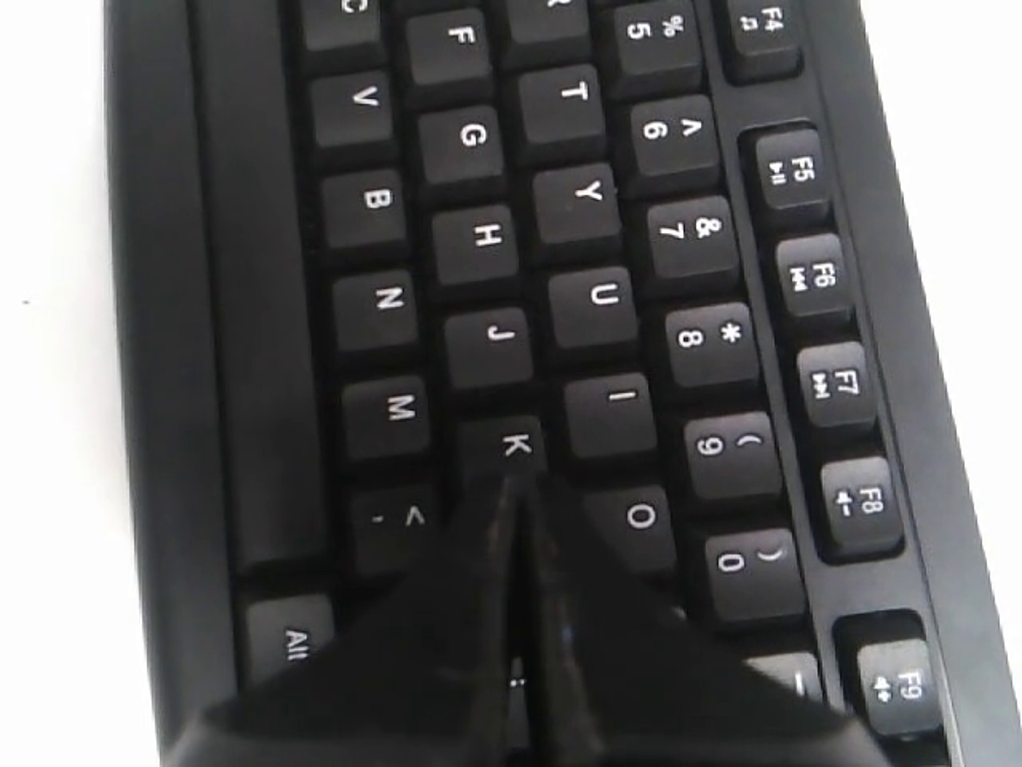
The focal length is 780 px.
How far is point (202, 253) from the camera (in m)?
0.148
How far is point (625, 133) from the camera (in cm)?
14.5
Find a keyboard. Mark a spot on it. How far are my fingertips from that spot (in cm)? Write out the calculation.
Where the fingertips would meet: pixel (519, 573), depth ≈ 12.0 cm
Keyboard: pixel (444, 243), depth ≈ 14.3 cm
Forward = object depth - fingertip depth = 14.3 - 12.0 = 2.3 cm
Right of the fingertips ≈ -1.3 cm
Down from the fingertips ≈ -5.3 cm
Straight-line distance = √(forward² + right² + down²) = √(2.3² + (-1.3)² + (-5.3)²) = 5.9 cm
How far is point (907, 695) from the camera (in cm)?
12.9
